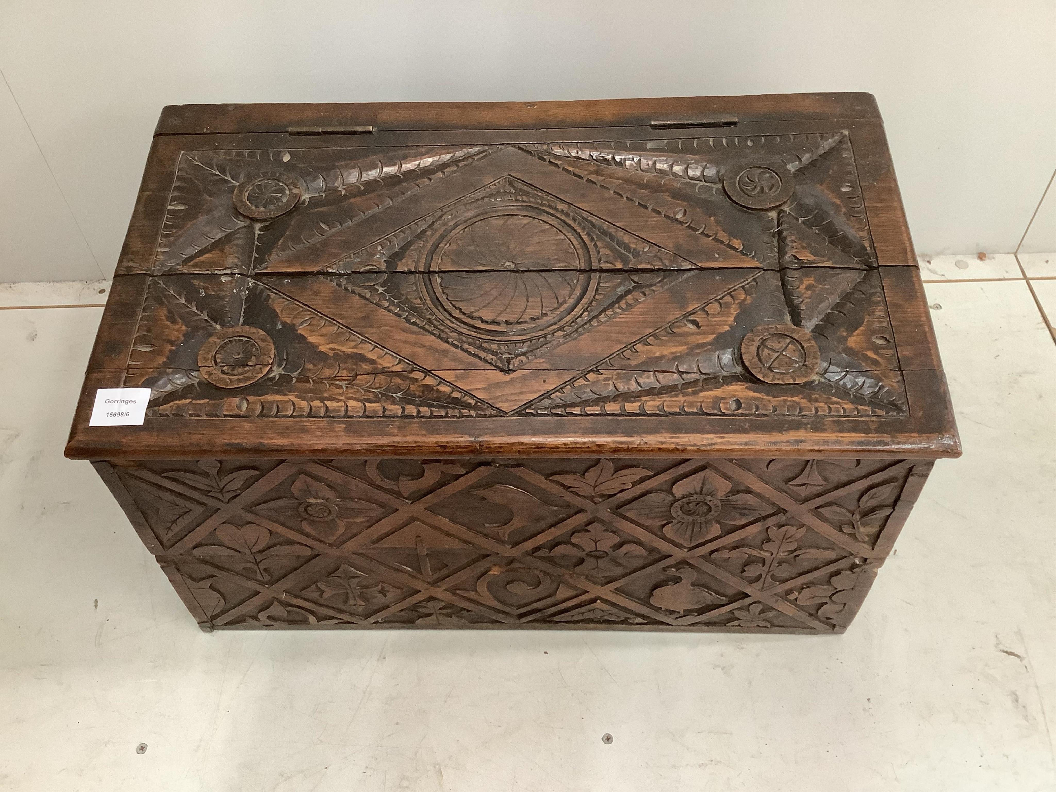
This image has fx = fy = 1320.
The true width of the carved sunburst medallion at pixel (x=509, y=275) is 15.4 centimeters.
A gripper closing on the carved rosette at pixel (x=780, y=354) needs an opening of about 7.1 centimeters.
The longest measurement of the carved front panel at pixel (x=519, y=541) is around 69.3 centimeters.
Along its longest axis, the wooden log bin at pixel (x=523, y=366) measures 77.7 centimeters.
